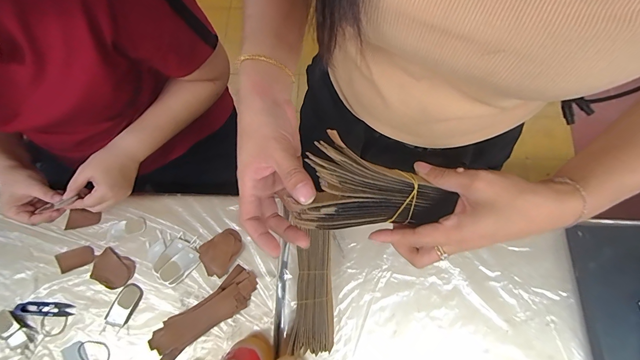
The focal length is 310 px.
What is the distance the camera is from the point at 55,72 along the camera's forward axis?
1.393ft

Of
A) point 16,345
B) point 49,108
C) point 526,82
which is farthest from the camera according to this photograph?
point 16,345

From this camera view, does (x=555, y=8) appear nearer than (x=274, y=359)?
Yes

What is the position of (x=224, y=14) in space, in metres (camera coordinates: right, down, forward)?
(-0.483, -0.837, 1.559)

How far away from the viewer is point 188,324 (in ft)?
1.65

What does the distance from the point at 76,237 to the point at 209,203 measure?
0.25 metres

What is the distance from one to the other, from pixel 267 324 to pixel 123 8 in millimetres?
501

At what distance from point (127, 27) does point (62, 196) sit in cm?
30.7

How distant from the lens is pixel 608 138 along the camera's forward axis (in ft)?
0.87

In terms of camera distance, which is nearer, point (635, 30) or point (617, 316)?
point (635, 30)

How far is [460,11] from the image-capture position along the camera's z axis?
0.597ft

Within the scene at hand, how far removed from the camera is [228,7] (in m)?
1.57

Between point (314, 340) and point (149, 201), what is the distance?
0.40m

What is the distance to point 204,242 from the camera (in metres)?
0.56

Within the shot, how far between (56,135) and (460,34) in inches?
24.77

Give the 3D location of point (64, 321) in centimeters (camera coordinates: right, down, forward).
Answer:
(-44.2, 24.5, 53.2)

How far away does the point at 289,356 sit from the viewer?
18.90 inches

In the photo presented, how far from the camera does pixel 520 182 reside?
0.795 ft

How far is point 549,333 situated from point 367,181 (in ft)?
1.53

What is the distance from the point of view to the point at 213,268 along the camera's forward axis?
540 millimetres

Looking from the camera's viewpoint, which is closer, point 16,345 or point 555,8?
point 555,8

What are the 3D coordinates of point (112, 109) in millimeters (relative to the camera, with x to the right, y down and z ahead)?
(-335, -114, 496)

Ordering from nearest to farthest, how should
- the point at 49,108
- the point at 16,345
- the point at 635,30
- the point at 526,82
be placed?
1. the point at 635,30
2. the point at 526,82
3. the point at 49,108
4. the point at 16,345
